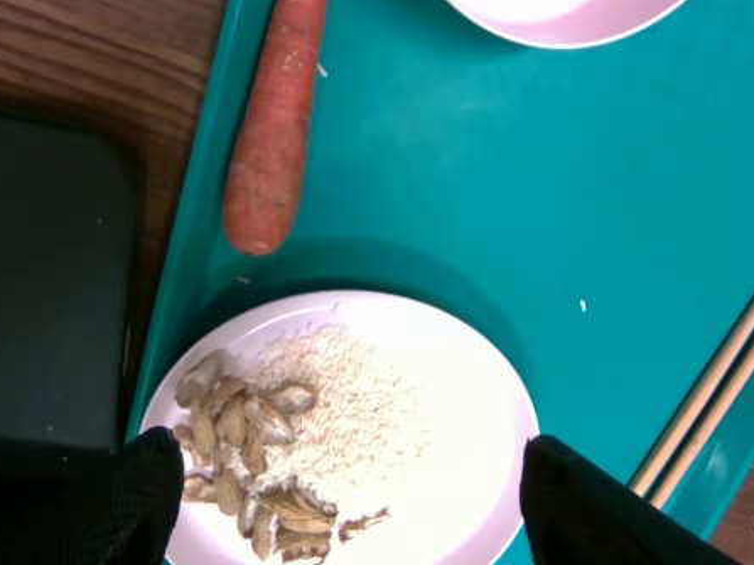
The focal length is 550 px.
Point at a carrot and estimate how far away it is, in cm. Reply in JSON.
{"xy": [263, 182], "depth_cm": 20.3}
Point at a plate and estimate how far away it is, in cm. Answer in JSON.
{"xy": [456, 523], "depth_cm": 28.1}
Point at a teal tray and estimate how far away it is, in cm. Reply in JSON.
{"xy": [609, 176], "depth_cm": 24.0}
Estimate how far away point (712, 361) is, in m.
0.27
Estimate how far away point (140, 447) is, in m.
0.08
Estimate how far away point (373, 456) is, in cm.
25.6
